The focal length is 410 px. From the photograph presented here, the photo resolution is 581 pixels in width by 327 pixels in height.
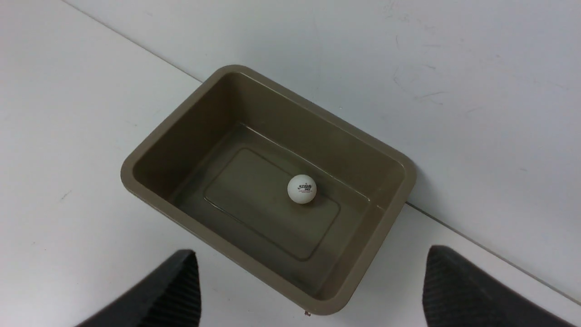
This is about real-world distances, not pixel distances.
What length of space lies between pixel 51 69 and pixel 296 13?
44.7 cm

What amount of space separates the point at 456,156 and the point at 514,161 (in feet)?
0.202

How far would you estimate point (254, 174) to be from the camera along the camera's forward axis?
1.966 ft

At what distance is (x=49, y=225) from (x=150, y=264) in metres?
0.147

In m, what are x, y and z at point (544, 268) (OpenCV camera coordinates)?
(0.317, 0.126, 0.534)

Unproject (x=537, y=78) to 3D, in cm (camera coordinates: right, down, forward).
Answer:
(20.2, -7.8, 35.2)

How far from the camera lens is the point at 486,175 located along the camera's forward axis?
47.2cm

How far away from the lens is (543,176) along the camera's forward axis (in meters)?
0.427

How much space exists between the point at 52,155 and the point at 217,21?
0.304 m

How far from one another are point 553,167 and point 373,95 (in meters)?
0.198

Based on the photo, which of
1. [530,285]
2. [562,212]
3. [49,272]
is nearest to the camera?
[562,212]

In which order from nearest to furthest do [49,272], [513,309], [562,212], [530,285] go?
[513,309], [562,212], [49,272], [530,285]

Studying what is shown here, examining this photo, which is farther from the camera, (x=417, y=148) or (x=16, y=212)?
(x=16, y=212)

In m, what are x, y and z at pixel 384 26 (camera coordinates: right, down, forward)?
(0.083, -0.140, 0.401)

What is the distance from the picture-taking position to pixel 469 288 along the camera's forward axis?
0.295 ft

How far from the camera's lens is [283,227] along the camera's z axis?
563 mm

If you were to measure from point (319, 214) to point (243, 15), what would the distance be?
27.8 centimetres

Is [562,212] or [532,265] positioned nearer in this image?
[562,212]

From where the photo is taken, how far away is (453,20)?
0.355 metres

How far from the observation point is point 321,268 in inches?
21.24

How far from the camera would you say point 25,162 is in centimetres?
58.2

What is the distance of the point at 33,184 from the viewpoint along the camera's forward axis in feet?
1.863

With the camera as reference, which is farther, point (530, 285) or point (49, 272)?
point (530, 285)
